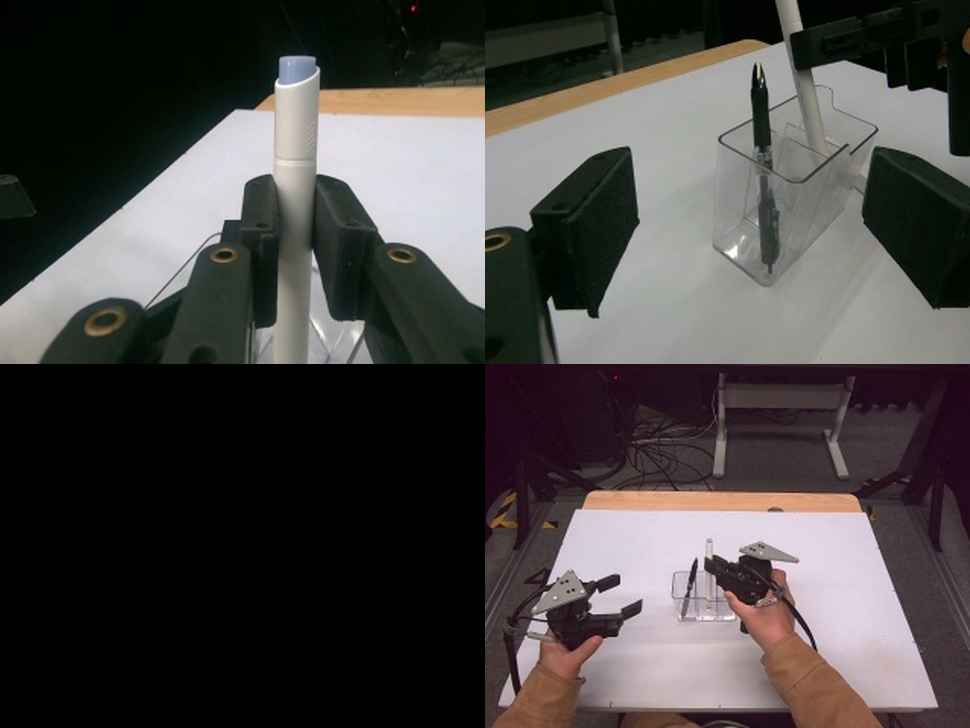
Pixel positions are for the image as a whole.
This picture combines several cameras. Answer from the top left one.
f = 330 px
depth at the point at column 285, row 348:
10 cm.
the white pen located at column 294, row 188 camera distance:
8 cm.
closer one (the point at column 349, row 162, the point at column 384, row 195):
The point at column 384, row 195.
farther from viewpoint the point at column 425, row 63 vs the point at column 6, row 211:
The point at column 425, row 63.
